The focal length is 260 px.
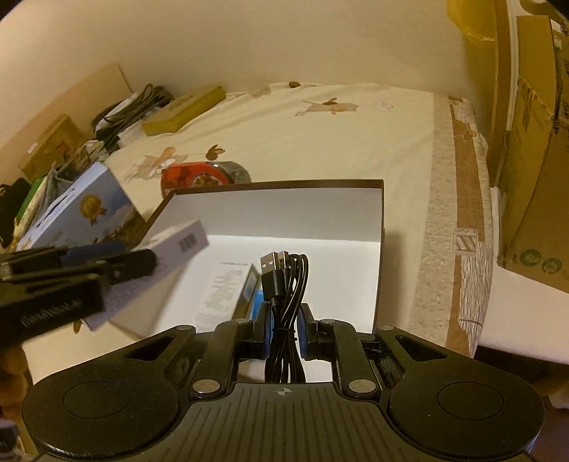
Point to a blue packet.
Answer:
(258, 300)

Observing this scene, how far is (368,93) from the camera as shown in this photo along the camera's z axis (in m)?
0.75

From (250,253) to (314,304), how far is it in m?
0.14

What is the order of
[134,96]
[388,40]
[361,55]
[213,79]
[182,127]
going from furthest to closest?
[134,96]
[213,79]
[182,127]
[361,55]
[388,40]

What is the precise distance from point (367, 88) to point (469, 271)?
0.75 m

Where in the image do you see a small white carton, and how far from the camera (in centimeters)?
[228,291], 35.3 centimeters

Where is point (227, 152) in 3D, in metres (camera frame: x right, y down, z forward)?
(-0.157, -0.267, 0.716)

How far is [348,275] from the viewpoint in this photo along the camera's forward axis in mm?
363

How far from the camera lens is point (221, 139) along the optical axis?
2.616 feet

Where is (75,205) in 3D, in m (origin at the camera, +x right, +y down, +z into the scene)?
(-0.377, -0.075, 0.371)

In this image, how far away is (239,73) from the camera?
3.375ft

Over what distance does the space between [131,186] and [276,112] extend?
55.2 centimetres

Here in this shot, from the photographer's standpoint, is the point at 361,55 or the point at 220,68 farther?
the point at 220,68

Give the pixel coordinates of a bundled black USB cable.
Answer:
[285, 295]

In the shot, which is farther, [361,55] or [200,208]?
[361,55]

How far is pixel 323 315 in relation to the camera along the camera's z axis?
336 mm

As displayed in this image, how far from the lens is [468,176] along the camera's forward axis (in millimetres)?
409

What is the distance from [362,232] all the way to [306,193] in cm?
10.2

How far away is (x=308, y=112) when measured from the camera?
0.76 metres

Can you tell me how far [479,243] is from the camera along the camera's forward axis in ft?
1.05
